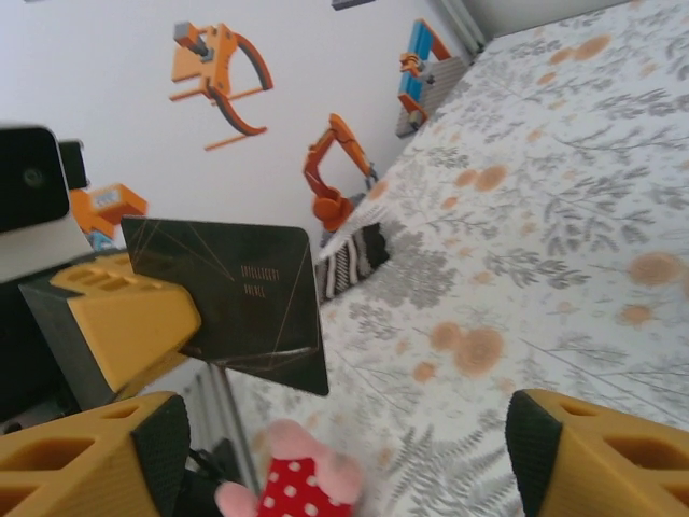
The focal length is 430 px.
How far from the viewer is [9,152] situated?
0.551 feet

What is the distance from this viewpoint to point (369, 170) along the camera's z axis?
0.78 meters

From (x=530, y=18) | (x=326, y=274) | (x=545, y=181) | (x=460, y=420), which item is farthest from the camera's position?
(x=530, y=18)

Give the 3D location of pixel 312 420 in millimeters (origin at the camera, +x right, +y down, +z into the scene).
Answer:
(-36, 177, 459)

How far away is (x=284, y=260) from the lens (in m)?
0.12

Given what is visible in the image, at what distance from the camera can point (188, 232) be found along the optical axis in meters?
0.14

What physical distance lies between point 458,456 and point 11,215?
0.32m

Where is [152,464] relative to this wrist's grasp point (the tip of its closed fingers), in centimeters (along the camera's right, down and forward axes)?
(-3.6, 0.4, -1.6)

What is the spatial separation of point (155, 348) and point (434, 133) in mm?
594

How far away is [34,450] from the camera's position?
0.225 feet

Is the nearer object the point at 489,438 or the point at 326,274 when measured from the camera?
the point at 489,438

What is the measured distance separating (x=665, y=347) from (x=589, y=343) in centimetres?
4.5

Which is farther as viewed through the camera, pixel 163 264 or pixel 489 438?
pixel 489 438

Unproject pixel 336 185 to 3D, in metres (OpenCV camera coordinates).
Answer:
(-0.016, -0.128, 0.756)

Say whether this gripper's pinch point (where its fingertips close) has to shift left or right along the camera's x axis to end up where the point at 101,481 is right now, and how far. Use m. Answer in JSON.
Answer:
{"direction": "left", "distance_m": 0.037}

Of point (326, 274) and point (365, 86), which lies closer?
point (326, 274)

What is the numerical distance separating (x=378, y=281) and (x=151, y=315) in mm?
397

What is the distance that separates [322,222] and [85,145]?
378 millimetres

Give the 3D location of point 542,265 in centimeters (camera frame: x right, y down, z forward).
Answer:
(17.2, 0.7, 36.9)

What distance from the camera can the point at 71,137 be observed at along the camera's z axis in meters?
0.58

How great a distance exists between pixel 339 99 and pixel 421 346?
0.47m

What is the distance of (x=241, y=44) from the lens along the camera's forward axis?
0.63 meters

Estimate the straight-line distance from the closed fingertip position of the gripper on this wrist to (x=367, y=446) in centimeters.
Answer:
32.4

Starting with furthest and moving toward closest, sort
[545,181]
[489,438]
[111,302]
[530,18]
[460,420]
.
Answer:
1. [530,18]
2. [545,181]
3. [460,420]
4. [489,438]
5. [111,302]

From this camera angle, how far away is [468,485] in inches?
11.85

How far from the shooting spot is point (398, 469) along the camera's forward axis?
349mm

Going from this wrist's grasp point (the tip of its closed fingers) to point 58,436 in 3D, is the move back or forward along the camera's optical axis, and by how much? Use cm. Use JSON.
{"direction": "back", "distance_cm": 2.3}
